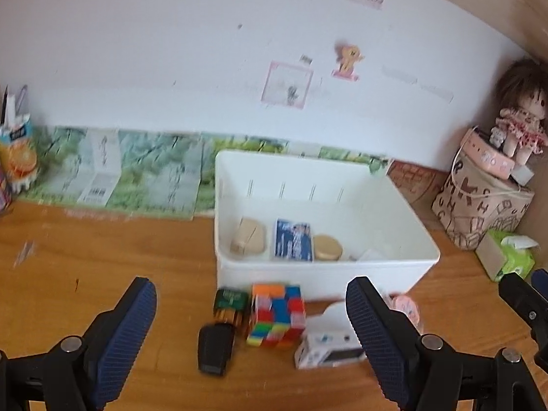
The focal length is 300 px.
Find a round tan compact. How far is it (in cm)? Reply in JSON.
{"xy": [327, 248], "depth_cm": 44.4}
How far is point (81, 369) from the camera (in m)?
0.064
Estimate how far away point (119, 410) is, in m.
0.231
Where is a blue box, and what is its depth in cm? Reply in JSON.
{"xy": [293, 239], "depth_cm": 42.5}
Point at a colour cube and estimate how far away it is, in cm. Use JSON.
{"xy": [276, 316], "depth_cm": 29.6}
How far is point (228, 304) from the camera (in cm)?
32.1
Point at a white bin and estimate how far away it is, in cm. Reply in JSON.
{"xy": [390, 267], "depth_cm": 34.1}
